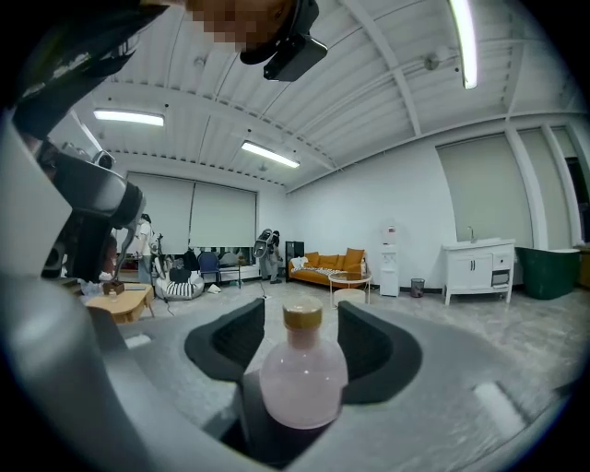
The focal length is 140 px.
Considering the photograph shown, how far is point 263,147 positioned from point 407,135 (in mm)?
3069

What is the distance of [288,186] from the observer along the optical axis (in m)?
5.211

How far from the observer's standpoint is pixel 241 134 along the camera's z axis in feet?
7.974

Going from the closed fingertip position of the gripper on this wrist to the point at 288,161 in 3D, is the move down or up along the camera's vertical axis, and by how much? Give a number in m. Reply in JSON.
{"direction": "up", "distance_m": 1.685}

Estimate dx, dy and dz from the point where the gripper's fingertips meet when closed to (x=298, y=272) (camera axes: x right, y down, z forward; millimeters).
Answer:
(63, 1004, 3616)

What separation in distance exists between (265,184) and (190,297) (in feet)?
13.480

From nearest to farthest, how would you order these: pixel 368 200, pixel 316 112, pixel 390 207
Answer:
pixel 316 112, pixel 390 207, pixel 368 200

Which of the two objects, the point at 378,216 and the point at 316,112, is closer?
the point at 316,112

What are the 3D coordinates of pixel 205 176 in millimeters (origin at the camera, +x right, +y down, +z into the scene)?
(-2699, -1699, 3539)

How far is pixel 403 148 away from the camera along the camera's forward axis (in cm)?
240.9

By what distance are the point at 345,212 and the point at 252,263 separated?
3.355m

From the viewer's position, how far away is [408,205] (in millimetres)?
2407

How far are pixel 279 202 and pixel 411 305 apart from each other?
483.8cm

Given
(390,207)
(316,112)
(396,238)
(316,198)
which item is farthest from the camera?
(316,198)

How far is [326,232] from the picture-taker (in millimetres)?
4006

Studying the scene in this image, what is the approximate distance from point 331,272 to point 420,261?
6.363 feet

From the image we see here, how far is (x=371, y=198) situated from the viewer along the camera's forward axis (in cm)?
305.6

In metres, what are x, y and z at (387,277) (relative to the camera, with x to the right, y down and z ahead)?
(1.762, 0.853, 2.342)

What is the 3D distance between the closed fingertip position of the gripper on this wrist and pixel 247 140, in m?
2.914

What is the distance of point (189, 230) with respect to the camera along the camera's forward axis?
3.402 metres

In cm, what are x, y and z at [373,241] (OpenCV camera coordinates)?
(179.2, 16.9, 297.5)

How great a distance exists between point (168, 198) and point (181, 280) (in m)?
2.291

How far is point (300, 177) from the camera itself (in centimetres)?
461.6

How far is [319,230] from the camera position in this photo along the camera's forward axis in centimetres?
421.7

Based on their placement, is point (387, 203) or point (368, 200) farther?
point (368, 200)

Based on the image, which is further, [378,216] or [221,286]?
[221,286]

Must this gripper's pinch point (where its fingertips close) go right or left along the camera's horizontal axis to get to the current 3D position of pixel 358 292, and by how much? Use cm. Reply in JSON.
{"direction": "right", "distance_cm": 103.3}
